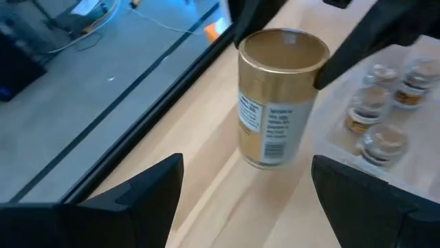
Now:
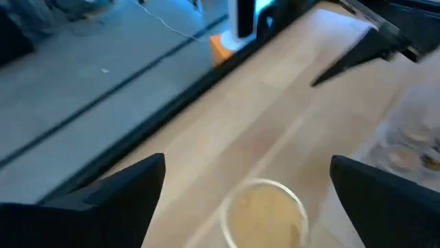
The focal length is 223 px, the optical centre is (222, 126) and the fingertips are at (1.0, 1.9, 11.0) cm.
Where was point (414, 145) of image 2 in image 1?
[387, 82]
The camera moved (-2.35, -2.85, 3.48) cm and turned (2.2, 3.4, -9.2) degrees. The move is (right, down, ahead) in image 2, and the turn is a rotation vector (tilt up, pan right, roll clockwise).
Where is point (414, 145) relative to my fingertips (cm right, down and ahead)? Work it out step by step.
In image 1: (387, 82)
Lens distortion: small
Corrected for the turn = (387, 82) rotated by (-2.2, -3.4, 9.2) degrees = (371, 117)
Disparity in x = 371 - 414 = -43 px
Pixels from centre = 371 - 222 = 149 px
Depth = (focal length * move right - pixels from centre * move ahead) / disparity = (223 * (-2.35) - 149 * 3.48) / (-43) = (-524.05 - 518.52) / (-43) = -1042.57 / (-43) = 24.2 cm
Right of the camera: about 21.1 cm
Down from the camera: about 2.1 cm
Offset = (right, down, depth) - fingertips = (21.1, 2.1, 24.2) - (1.0, 1.9, 11.0) = (20.1, 0.2, 13.2) cm
Between the fingers? no
